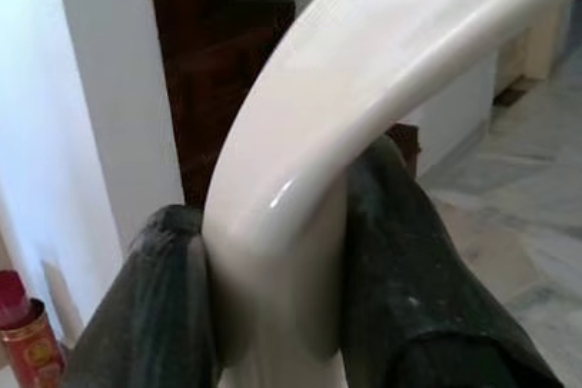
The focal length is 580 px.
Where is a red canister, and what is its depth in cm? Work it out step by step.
Pixel: (19, 315)
Opposite edges: (6, 349), (51, 330)
Size in the image = √((51 - 6)² + (349 - 330)²) = 49 px
Actual size ≈ 8.5 cm
Depth = focal length · actual size / size in the image = 580 · 8.5 / 49 = 100.6 cm
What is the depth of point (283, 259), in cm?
6.8
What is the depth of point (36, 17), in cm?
78.0
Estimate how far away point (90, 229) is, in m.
0.914
